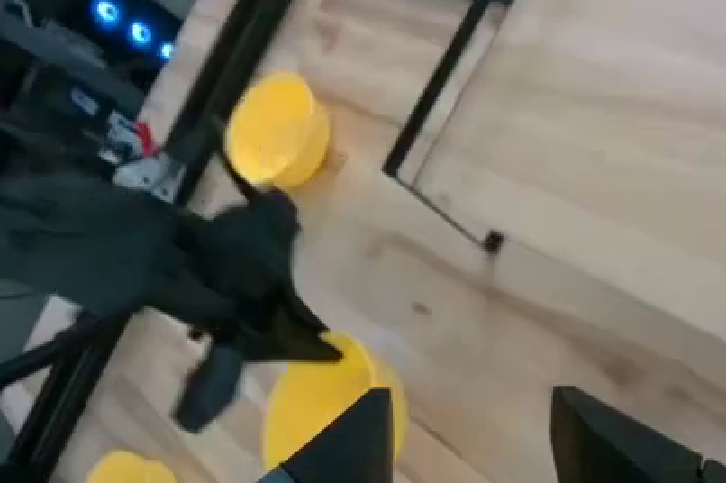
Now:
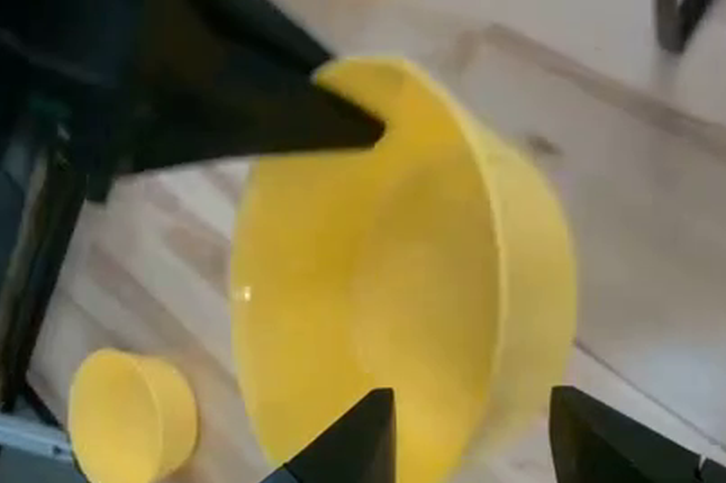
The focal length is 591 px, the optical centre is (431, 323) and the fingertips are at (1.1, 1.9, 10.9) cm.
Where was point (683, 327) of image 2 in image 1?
[499, 420]
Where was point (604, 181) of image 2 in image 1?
[455, 330]
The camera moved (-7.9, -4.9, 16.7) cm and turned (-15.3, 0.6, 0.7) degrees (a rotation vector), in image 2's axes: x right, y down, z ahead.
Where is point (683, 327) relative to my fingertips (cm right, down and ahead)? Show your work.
Same point in image 1: (499, 420)
Lens distortion: small
With the camera's turn undone = (499, 420) rotated by (15.3, -0.6, -0.7) degrees = (492, 260)
Shift in x = 492 - 683 = -191 px
Pixels from centre = 492 - 431 = 61 px
Depth = (focal length * move right - pixels from centre * move ahead) / shift = (591 * (-7.9) - 61 * 16.7) / (-191) = (-4668.9 - 1018.7) / (-191) = -5687.6 / (-191) = 29.8 cm
Right of the camera = (x - centre x) * depth / focal length = (683 - 431) * 29.8 / 591 = 12.7 cm
Down from the camera = (y - centre y) * depth / focal length = (327 - 323) * 29.8 / 591 = 0.2 cm
Offset = (right, down, depth) - fingertips = (12.7, 0.2, 29.8) - (1.1, 1.9, 10.9) = (11.6, -1.7, 18.9) cm
Between the fingers? no
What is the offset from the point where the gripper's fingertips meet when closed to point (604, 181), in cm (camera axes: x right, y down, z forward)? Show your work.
Same point in image 1: (455, 330)
Lens distortion: small
With the camera's turn undone = (455, 330) rotated by (15.3, -0.6, -0.7) degrees = (449, 169)
Shift in x = 449 - 604 = -155 px
Pixels from centre = 449 - 431 = 18 px
Depth = (focal length * move right - pixels from centre * move ahead) / shift = (591 * (-7.9) - 18 * 16.7) / (-155) = (-4668.9 - 300.6) / (-155) = -4969.5 / (-155) = 32.1 cm
Right of the camera = (x - centre x) * depth / focal length = (604 - 431) * 32.1 / 591 = 9.4 cm
Down from the camera = (y - centre y) * depth / focal length = (181 - 323) * 32.1 / 591 = -7.7 cm
Offset = (right, down, depth) - fingertips = (9.4, -7.7, 32.1) - (1.1, 1.9, 10.9) = (8.3, -9.6, 21.2) cm
Between the fingers? no
